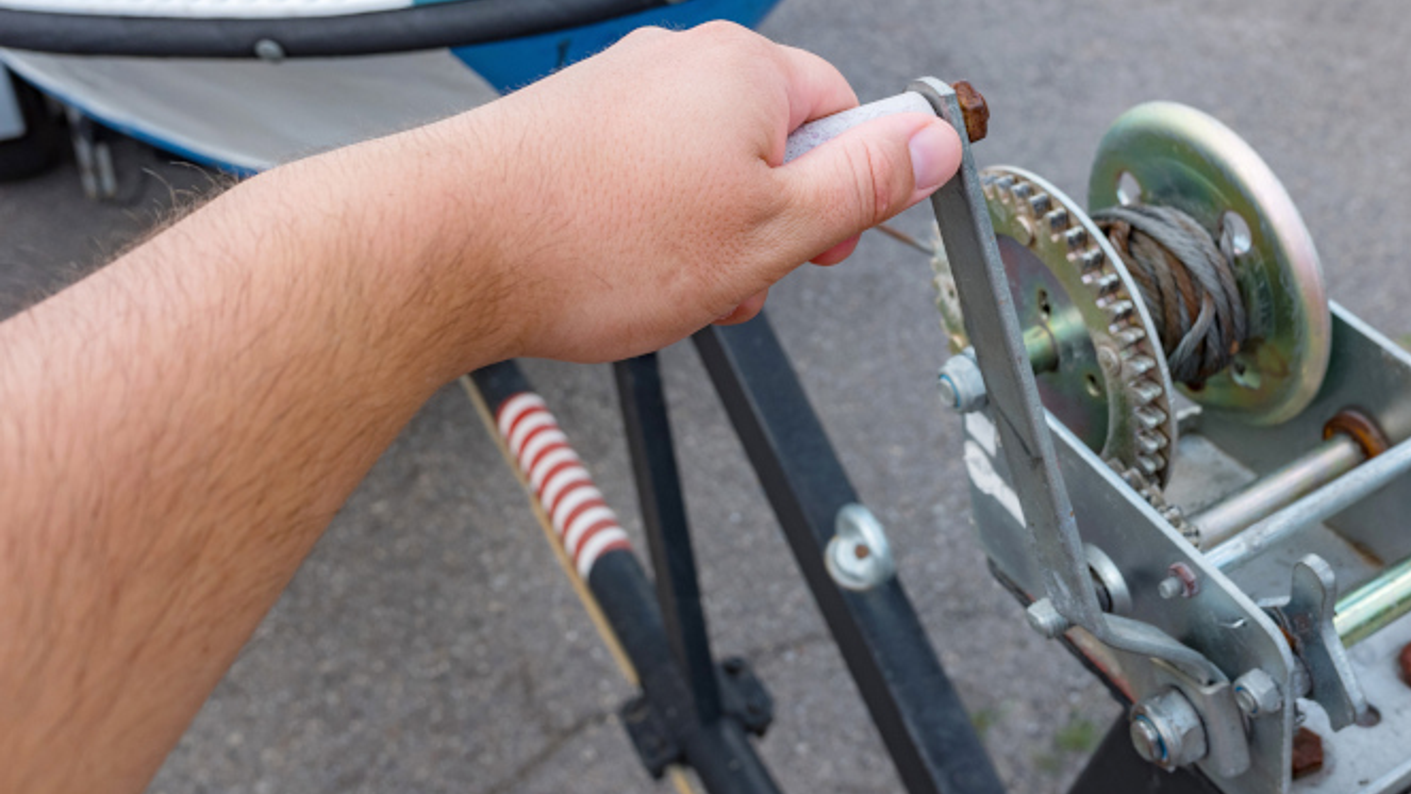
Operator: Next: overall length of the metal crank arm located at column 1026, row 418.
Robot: Somewhere around 184 millimetres.
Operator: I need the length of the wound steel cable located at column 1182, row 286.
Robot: About 69 millimetres.
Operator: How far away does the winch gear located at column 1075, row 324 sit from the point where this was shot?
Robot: Its depth is about 602 millimetres.
